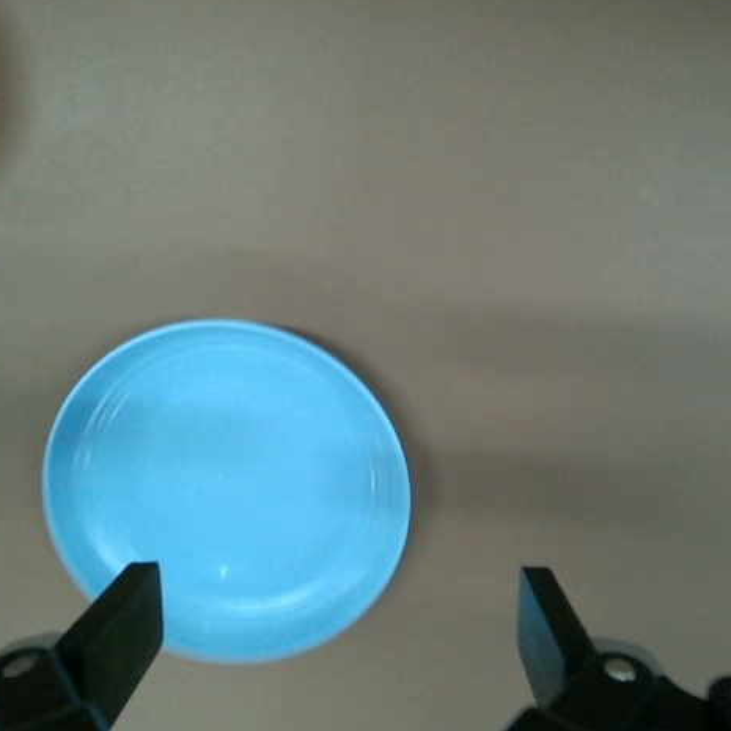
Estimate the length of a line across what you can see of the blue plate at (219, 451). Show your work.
Actual size: about 20.3 cm
Edges: (76, 385), (381, 591)
Size in pixels = sqrt((381 - 76)^2 + (591 - 385)^2) = 368 px
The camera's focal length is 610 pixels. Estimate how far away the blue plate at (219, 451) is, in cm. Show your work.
Distance from the camera = focal length * actual size / size in pixels = 610 * 20.3 / 368 = 33.6 cm
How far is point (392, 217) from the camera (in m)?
0.321
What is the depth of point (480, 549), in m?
0.363
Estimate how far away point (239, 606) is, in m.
0.362
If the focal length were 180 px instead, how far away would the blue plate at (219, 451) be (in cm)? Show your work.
Distance from the camera = focal length * actual size / size in pixels = 180 * 20.3 / 368 = 9.9 cm
